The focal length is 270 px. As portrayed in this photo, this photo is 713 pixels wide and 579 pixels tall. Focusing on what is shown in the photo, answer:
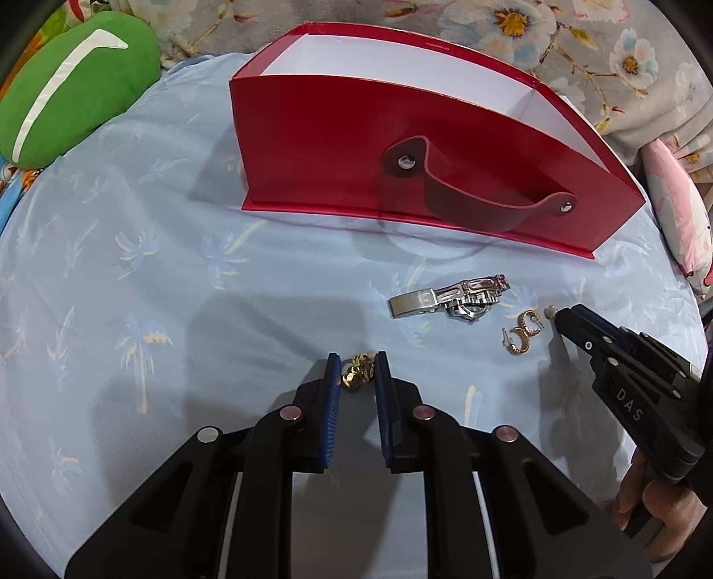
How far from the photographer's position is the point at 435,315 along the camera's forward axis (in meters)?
0.15

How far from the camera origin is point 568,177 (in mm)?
132

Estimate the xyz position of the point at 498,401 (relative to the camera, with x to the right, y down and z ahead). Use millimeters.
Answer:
(80, 63, 130)

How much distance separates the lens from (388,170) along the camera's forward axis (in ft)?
0.48

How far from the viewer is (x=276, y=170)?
0.485ft

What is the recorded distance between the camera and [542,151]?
0.12 meters

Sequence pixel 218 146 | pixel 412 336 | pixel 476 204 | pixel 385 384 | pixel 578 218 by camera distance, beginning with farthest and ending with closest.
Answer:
pixel 218 146
pixel 578 218
pixel 412 336
pixel 476 204
pixel 385 384

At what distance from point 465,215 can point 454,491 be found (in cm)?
12.3

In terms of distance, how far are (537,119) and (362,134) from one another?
0.33 metres

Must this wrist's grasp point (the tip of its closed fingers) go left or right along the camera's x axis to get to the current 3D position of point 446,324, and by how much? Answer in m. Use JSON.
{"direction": "right", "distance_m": 0.051}

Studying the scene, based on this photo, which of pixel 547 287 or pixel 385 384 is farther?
pixel 547 287

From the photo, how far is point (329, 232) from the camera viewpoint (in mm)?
167

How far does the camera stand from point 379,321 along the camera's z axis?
0.14 metres

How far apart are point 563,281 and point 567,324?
54mm

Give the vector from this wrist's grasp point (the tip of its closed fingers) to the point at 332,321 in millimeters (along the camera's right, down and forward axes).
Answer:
(-12, -18, 10)

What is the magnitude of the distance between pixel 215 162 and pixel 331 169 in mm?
118

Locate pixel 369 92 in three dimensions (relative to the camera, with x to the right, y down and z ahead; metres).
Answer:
(0.006, -0.092, 0.104)

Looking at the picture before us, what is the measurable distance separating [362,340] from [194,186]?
0.558 ft

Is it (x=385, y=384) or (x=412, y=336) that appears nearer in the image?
(x=385, y=384)

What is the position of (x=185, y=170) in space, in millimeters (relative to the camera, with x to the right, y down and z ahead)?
(-145, -100, 183)

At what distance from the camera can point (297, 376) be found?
0.12 m

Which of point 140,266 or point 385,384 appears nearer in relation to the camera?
point 385,384

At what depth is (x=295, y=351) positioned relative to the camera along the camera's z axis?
13.1 centimetres

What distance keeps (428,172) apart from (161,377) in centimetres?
16.8

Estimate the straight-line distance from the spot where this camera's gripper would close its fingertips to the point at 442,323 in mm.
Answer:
54

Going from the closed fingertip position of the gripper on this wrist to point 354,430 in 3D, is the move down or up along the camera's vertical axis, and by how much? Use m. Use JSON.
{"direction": "down", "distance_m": 0.031}

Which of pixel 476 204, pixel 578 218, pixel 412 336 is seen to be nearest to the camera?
pixel 476 204
